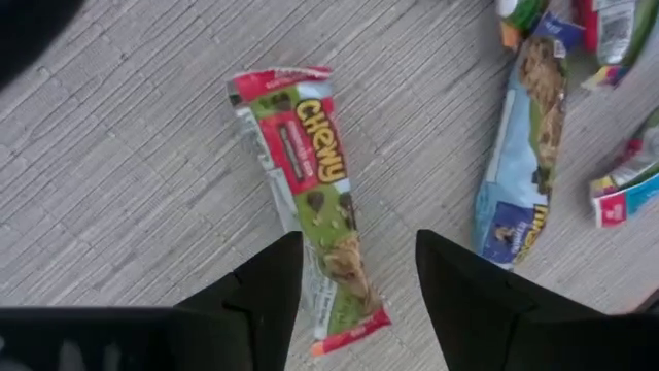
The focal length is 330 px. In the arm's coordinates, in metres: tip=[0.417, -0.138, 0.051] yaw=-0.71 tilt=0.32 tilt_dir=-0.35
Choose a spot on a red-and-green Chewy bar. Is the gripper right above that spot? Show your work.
Red-and-green Chewy bar: pixel (308, 186)
Where the gripper would land: (330, 213)
Error right in the image ≈ -0.010 m
Error up in the image ≈ 0.013 m
Image right, in the arm's axes = (cos(yaw), sin(yaw)) = (cos(-0.71), sin(-0.71)) = (0.758, -0.652)
Image up, in the arm's axes = (-sin(yaw), cos(yaw)) = (0.652, 0.758)
Move = error right × image right + error up × image up = -0.010 × (0.758, -0.652) + 0.013 × (0.652, 0.758) = (0.001, 0.016) m
Target = tip + move = (0.417, -0.138) + (0.001, 0.016) = (0.418, -0.122) m
Distance to move = √(0.001² + 0.016²) = 0.016 m
Lined up (within 0.02 m)? 0.016 < 0.02, so yes
